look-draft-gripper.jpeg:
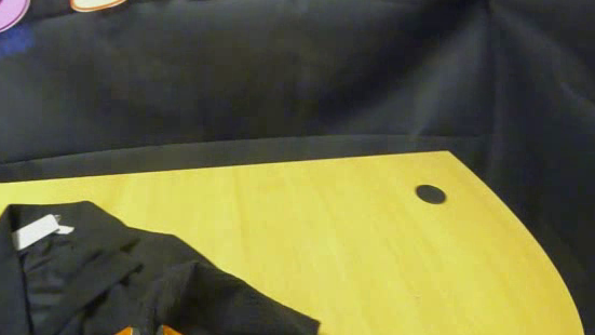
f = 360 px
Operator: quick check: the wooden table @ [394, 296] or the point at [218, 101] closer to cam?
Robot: That's the wooden table @ [394, 296].
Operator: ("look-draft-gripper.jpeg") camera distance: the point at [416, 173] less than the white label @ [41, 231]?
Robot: No.
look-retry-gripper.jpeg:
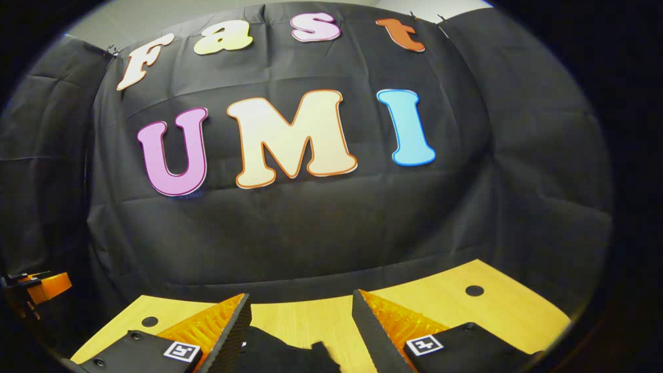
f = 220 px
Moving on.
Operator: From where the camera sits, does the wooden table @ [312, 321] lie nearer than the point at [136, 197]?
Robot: Yes.
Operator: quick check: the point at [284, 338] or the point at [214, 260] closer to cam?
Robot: It looks like the point at [284, 338] is nearer.
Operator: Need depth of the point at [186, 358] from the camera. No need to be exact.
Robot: About 38 mm.
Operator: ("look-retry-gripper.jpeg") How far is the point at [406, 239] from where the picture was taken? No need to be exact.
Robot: 677 mm from the camera.
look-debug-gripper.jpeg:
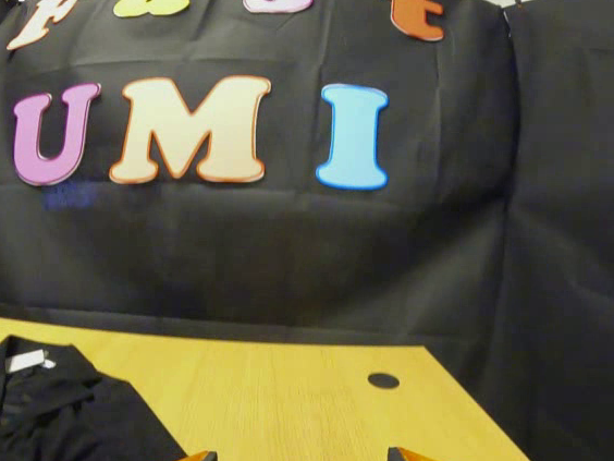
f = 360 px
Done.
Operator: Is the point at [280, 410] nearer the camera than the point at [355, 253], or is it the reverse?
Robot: The point at [280, 410] is the nearer one.
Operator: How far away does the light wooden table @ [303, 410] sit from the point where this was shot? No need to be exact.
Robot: Somewhere near 407 mm.
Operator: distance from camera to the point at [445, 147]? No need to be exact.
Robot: It's 844 mm away.
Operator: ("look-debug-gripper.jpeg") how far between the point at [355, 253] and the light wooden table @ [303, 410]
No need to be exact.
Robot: I'd say 487 mm.
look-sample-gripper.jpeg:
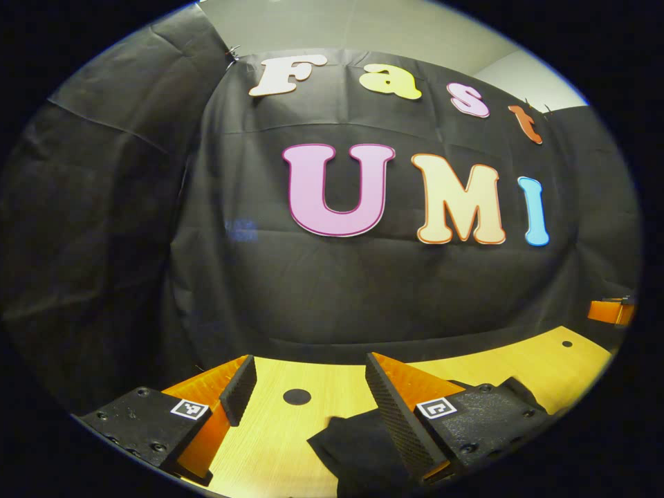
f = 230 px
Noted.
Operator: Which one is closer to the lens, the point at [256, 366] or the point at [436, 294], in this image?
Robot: The point at [256, 366], by the look of it.
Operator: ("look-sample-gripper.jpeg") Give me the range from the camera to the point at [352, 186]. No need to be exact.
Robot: Approximately 564 mm.
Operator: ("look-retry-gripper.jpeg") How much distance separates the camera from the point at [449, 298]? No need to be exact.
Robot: That's 397 mm.
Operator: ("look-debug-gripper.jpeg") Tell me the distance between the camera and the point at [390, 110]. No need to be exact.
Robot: It's roughly 826 mm from the lens.
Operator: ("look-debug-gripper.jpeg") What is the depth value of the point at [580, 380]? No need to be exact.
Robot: Depth: 524 mm.
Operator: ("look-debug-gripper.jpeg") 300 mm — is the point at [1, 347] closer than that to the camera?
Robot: No.
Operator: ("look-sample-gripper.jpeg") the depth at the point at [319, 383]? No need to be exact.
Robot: Roughly 353 mm from the viewpoint.
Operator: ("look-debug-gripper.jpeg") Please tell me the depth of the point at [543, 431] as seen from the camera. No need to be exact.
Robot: Depth: 556 mm.
